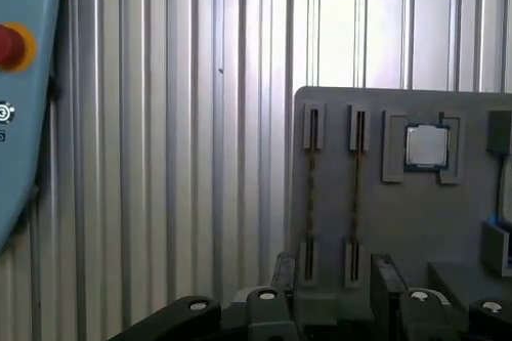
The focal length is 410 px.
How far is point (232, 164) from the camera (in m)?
0.342
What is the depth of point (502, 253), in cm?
30.3
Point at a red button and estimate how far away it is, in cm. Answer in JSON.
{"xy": [1, 44], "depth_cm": 28.2}
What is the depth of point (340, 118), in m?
0.331
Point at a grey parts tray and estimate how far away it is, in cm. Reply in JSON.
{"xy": [418, 213], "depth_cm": 33.6}
